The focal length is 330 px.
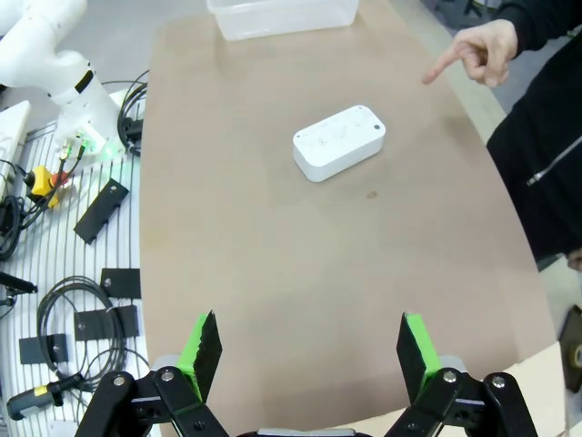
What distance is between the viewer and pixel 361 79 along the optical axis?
22.36 inches

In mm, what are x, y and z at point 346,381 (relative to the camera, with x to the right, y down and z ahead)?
(68, 193, 380)

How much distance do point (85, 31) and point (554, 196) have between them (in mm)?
3495

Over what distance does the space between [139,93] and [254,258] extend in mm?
576

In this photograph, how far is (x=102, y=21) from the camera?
229.7cm

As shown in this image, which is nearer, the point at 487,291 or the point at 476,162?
the point at 487,291

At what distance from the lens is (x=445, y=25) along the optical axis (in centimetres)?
193.6

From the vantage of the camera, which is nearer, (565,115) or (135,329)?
(565,115)

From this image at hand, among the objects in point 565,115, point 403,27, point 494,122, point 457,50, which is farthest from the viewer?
point 494,122

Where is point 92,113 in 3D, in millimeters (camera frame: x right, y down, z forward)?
(-453, -259, 621)

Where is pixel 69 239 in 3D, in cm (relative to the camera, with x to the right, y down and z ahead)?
(-50.6, 2.8, 63.1)

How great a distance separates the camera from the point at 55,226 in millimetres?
646

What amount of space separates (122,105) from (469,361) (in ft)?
2.98

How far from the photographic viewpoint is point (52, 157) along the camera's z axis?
2.353 ft

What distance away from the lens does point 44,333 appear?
21.13 inches

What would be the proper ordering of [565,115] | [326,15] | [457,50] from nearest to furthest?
[457,50], [565,115], [326,15]

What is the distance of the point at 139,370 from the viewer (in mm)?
523

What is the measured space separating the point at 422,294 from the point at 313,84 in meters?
0.41

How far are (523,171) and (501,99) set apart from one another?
5.144 ft

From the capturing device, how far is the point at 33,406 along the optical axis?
1.563 feet

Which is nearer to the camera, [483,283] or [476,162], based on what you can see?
[483,283]

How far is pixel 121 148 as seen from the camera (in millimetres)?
705

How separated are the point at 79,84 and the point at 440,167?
717 millimetres
